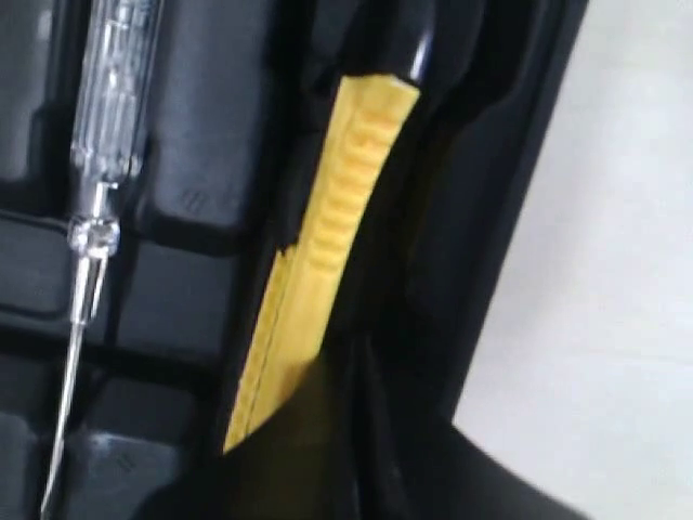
Tell me how far into the scene the knife @ column 325, row 250 sits, measured from the camera. Answer in cm. Number only.
Answer: 9.7
How far away does the spot at column 354, row 96 sit from the point where this was shot? Answer in cm. Number only.
Answer: 9.3
How far is the spot at column 284, row 230 from where the picture was taken? Answer in cm. Number only.
Answer: 10.4
What's the camera's distance to the spot at column 574, row 288? Answer in cm. Number only.
Answer: 13.7
Find the depth of the spot at column 145, row 284. Answer in cm. Number only.
Answer: 12.5
I'd like to know which is nearer the camera: the spot at column 223, row 47 or the spot at column 648, row 443.
Answer: spot at column 223, row 47
The spot at column 628, row 430 is less than 7 cm from camera, true? Reply YES or NO.
Answer: NO
